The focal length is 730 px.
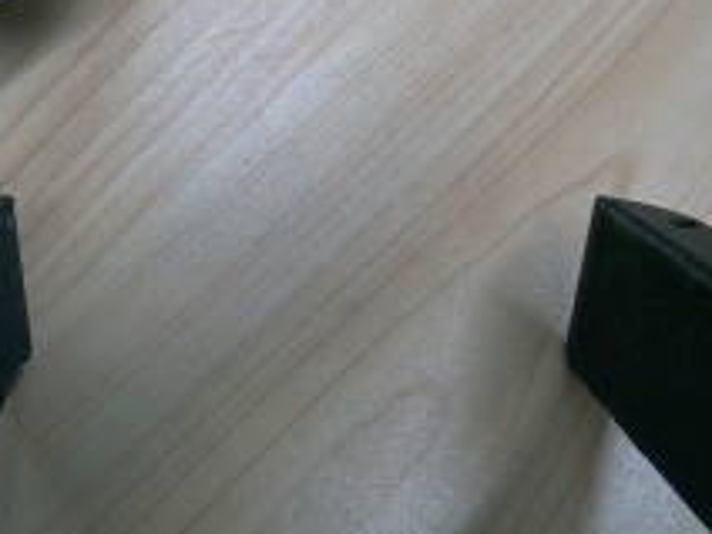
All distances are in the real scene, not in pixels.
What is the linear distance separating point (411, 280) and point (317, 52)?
0.04 meters

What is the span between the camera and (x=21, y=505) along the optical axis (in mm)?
89

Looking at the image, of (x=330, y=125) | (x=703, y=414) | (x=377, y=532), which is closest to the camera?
(x=703, y=414)

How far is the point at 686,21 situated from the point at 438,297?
0.240 ft

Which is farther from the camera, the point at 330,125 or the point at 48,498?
the point at 330,125

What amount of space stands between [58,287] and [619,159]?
0.297ft

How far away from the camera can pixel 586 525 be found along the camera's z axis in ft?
0.33

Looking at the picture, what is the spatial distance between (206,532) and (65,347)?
0.03m

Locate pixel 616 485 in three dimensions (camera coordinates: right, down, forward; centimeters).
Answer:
(3.4, 2.9, 10.2)

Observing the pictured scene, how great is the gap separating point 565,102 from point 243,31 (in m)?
0.06

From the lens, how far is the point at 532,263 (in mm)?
114

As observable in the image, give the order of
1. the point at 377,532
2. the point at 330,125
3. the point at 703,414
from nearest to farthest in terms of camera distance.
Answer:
the point at 703,414
the point at 377,532
the point at 330,125

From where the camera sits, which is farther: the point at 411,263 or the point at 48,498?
the point at 411,263

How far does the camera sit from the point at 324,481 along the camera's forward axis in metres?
0.10

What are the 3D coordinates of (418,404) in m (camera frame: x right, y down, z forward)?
(0.008, 0.019, 0.103)

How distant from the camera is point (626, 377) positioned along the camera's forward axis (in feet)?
0.28

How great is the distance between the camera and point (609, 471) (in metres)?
0.10

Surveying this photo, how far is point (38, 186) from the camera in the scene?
0.352 feet

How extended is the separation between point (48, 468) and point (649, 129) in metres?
0.11

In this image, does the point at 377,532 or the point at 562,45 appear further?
the point at 562,45

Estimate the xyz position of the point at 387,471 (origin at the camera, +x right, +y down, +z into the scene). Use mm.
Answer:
(4, 27, 98)

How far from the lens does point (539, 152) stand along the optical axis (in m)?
0.12

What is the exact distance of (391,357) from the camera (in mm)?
105
